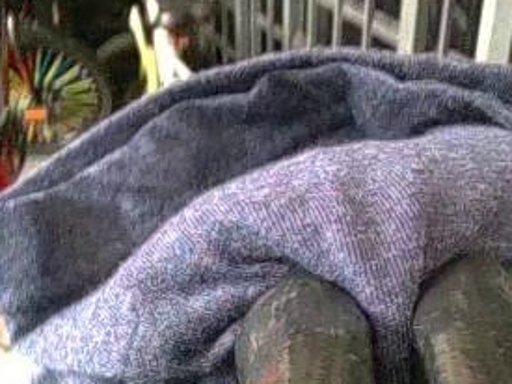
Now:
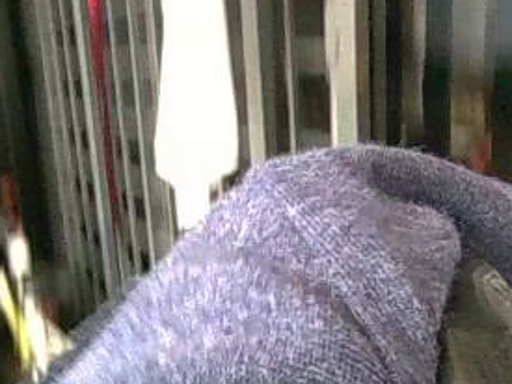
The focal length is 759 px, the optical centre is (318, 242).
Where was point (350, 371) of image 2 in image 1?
moved
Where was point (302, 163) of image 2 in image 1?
moved
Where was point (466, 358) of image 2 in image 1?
on the gripper
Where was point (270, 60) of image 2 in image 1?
out of view
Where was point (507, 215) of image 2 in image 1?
moved
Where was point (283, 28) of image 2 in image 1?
out of view
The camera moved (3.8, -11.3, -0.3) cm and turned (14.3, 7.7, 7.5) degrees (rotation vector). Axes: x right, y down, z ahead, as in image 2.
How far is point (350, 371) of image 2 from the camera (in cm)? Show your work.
Match in image 1: it moved, so can't triangulate
Estimated depth ≈ 6.5 cm
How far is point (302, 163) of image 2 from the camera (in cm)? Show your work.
Match in image 1: it moved, so can't triangulate
Estimated depth ≈ 8.9 cm
